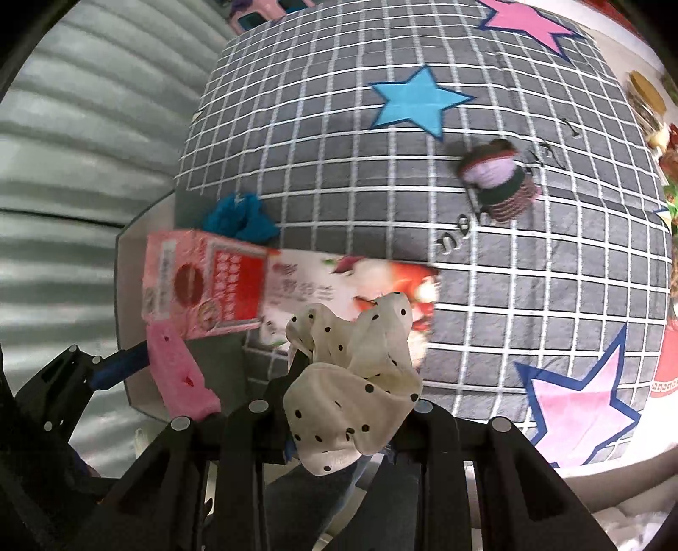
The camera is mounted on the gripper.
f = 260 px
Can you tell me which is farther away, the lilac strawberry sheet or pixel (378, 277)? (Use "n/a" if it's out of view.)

n/a

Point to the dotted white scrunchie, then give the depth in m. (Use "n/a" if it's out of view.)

(351, 381), 0.080 metres

